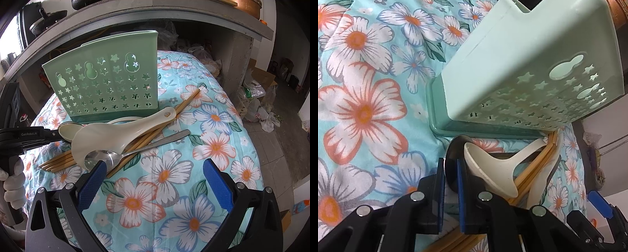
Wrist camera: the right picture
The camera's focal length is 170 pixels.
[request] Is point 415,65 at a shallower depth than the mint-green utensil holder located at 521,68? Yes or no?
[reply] no
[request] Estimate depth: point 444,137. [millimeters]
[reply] 136 millimeters
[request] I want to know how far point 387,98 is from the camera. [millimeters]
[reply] 109 millimeters
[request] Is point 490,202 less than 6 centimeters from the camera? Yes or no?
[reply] no
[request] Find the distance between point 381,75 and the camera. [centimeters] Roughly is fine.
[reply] 11 centimeters
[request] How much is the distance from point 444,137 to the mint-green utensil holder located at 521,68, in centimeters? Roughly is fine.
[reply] 8 centimeters
